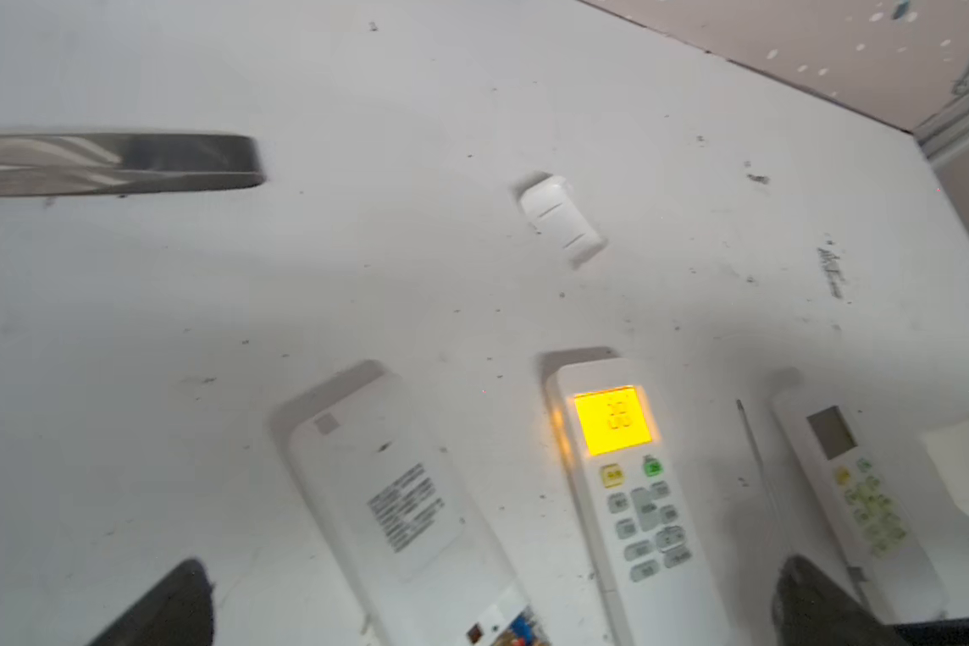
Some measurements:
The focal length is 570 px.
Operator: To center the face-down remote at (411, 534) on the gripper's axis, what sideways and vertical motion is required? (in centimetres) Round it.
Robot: left 3 centimeters, then down 10 centimeters
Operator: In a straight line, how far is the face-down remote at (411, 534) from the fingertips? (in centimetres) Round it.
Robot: 14 centimeters
